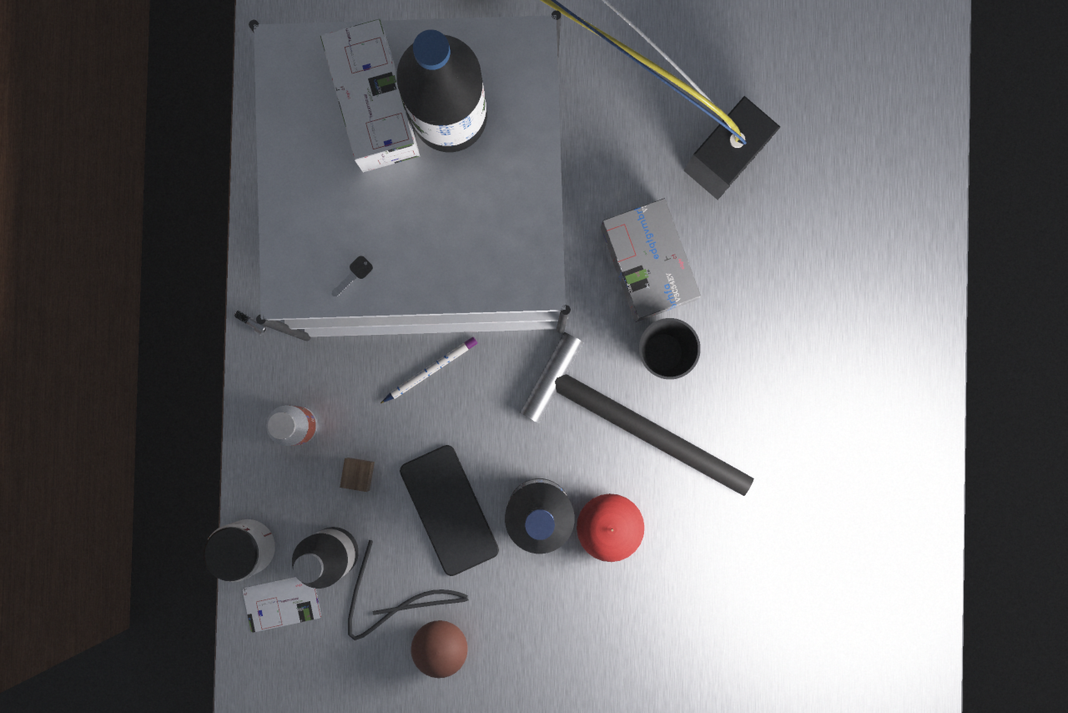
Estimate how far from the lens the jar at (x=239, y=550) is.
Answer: Close to 6.2 ft.
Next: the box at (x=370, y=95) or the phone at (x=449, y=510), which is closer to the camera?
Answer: The closer one is the box.
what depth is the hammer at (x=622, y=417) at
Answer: Depth: 6.5 ft.
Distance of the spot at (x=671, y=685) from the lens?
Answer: 6.5 ft, roughly.
